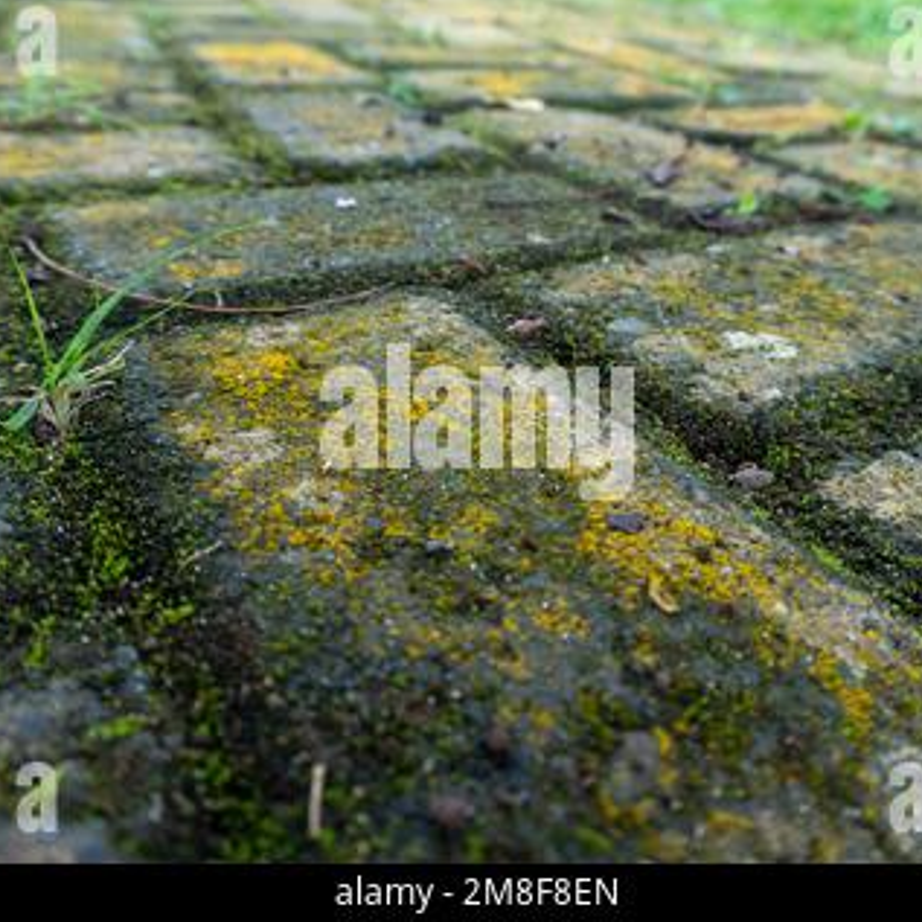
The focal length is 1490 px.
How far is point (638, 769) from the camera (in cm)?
27.6
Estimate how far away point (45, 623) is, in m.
0.29
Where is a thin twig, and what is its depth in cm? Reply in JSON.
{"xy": [190, 306], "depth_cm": 39.6}
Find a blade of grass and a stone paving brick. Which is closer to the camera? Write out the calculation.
Blade of grass: pixel (33, 315), depth ≈ 35.9 cm
Stone paving brick: pixel (783, 303), depth ≈ 44.0 cm
Compare the depths: 35.9 < 44.0
Answer: blade of grass
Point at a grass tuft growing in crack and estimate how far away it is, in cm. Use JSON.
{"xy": [79, 353], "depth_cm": 35.6}
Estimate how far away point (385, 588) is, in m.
0.30
